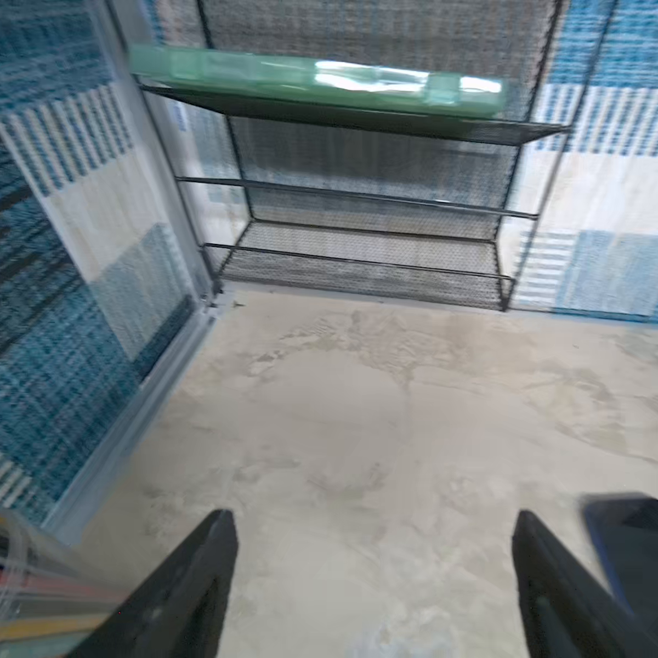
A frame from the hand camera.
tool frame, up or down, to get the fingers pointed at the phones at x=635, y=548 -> down
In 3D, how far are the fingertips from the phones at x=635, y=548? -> around 0.290 m
